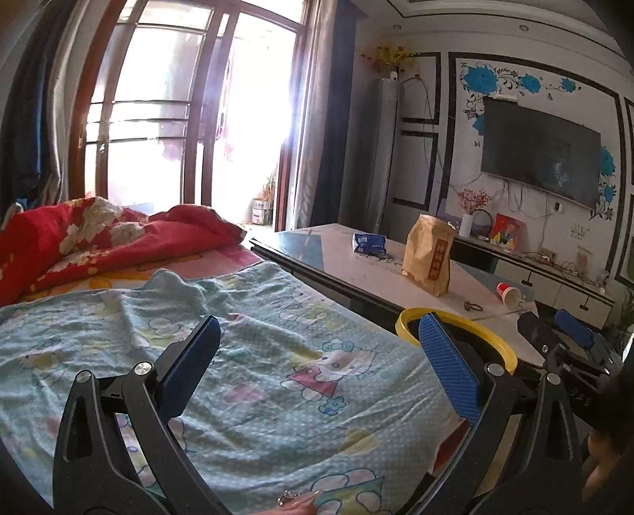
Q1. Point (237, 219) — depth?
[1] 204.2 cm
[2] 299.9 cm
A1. [2] 299.9 cm

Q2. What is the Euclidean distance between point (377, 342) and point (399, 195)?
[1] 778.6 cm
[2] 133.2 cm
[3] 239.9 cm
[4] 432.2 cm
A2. [3] 239.9 cm

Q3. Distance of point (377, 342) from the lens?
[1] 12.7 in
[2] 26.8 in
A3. [1] 12.7 in

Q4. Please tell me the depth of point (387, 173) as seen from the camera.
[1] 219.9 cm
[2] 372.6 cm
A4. [1] 219.9 cm

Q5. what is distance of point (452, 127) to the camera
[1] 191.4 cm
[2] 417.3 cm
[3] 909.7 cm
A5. [1] 191.4 cm

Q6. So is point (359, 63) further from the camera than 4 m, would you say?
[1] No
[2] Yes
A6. [1] No

